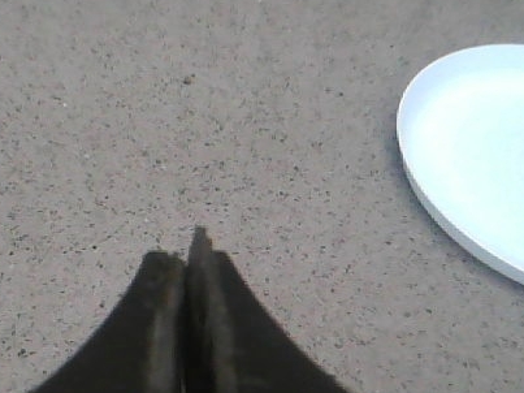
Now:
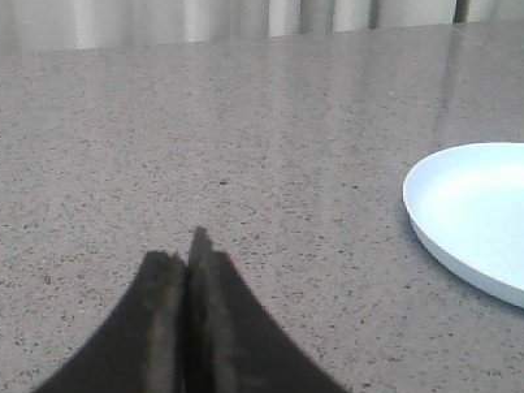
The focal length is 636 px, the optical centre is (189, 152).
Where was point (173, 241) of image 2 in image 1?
[124, 169]
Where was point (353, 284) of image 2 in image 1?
[326, 237]
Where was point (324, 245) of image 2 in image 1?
[298, 179]
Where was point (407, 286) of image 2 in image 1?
[387, 242]
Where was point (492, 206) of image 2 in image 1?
[494, 129]
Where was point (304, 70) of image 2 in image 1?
out of view
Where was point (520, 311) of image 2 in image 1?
[509, 280]
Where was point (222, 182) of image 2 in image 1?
[186, 81]
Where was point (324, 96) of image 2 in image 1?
out of view
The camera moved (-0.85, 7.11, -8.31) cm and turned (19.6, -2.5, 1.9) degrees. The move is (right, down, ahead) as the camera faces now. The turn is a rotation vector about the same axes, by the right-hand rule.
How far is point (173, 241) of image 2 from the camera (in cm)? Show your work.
In image 1: (124, 169)
Lens distortion: small
Without the rotation = (124, 169) rotated by (-19.6, 2.5, -1.9) degrees = (153, 399)
Parallax in y = 399 - 241 = 158 px
Pixels from centre = 399 - 152 = 247 px
Depth = (focal length * move down - pixels from centre * move ahead) / parallax = (636 * 7.11 - 247 * (-8.31)) / 158 = (4521.96 - (-2052.57)) / 158 = 6574.53 / 158 = 41.6 cm
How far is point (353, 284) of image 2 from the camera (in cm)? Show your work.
In image 1: (326, 237)
Lens distortion: small
Without the rotation = (326, 237) rotated by (-19.6, 2.5, -1.9) degrees = (380, 476)
Parallax in y = 476 - 284 = 192 px
Pixels from centre = 476 - 152 = 324 px
Depth = (focal length * move down - pixels from centre * move ahead) / parallax = (636 * 7.11 - 324 * (-8.31)) / 192 = (4521.96 - (-2692.44)) / 192 = 7214.4 / 192 = 37.6 cm
